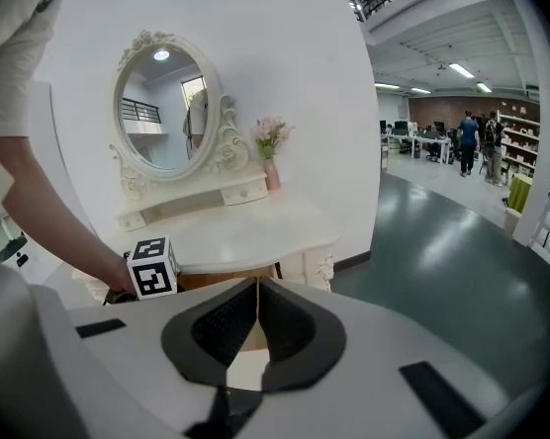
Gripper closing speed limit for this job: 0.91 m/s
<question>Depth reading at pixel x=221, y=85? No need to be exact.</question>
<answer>Roughly 0.41 meters</answer>
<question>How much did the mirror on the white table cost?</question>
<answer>Can't tell from the photo.</answer>
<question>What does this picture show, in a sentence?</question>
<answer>It shows a gripper's view of a white vanity table with a decorative mirror and flowers, next to an open workspace with people in the background.</answer>
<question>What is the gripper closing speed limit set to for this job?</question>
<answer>0.91 m/s</answer>
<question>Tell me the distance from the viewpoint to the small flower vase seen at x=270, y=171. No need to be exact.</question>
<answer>Roughly 0.58 meters</answer>
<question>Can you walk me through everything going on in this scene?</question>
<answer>A gripper with dark jaws is in front of a white vanity table that has an ornate oval mirror and a vase of pink flowers, while a person's arm reaches in from the left beside a cube with black and white marker patterns. To the right, a shiny dark green floor leads to an open office area with desks, shelves and several people standing around.</answer>
